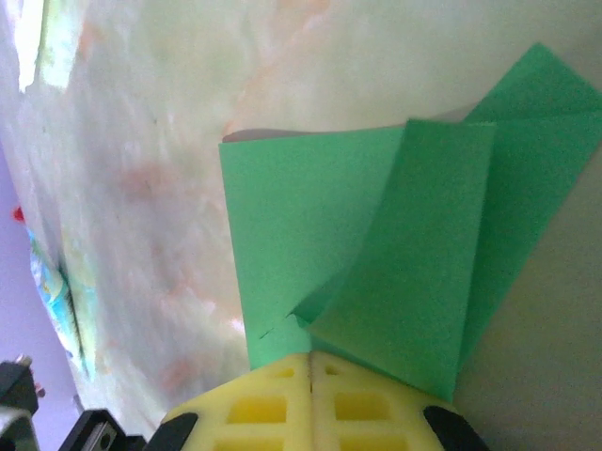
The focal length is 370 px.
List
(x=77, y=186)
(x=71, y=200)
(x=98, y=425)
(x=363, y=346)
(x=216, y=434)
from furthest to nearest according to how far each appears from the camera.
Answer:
(x=71, y=200) > (x=77, y=186) > (x=98, y=425) > (x=363, y=346) > (x=216, y=434)

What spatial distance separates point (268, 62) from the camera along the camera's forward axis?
8.1cm

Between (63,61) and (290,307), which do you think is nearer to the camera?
(290,307)

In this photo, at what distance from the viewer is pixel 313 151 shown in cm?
7.7

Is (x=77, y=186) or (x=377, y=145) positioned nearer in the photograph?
(x=377, y=145)

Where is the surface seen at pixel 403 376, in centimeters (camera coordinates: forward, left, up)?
(7.3, -2.0, -3.0)

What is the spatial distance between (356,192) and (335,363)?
3.9cm

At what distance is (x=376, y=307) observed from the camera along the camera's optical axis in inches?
2.97

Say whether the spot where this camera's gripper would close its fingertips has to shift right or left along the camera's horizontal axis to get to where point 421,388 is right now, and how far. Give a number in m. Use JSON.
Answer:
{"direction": "right", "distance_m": 0.021}

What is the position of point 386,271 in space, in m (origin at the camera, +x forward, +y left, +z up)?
(0.072, -0.016, -0.009)

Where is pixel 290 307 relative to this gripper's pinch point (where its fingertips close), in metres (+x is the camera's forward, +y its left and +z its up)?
(0.003, 0.005, 0.015)

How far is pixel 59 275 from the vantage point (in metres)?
0.35

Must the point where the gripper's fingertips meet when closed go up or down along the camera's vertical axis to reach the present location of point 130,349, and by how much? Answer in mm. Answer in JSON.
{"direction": "down", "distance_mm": 45}

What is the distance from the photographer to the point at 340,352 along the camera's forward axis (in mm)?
85

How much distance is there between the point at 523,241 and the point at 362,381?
4.1 centimetres

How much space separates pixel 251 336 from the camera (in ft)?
0.37

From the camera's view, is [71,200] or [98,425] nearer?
[98,425]

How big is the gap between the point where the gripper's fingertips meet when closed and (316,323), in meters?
0.01

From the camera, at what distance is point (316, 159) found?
3.04 inches

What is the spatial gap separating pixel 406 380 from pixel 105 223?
0.632ft

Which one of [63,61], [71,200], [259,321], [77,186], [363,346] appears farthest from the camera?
[71,200]

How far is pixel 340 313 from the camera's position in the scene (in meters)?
0.08

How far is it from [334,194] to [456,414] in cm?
4.6

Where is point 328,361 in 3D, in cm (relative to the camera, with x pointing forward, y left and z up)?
(8.4, -0.6, -3.1)

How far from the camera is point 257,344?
0.11m

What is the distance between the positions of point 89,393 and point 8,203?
0.33 meters

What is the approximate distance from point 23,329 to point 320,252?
680 mm
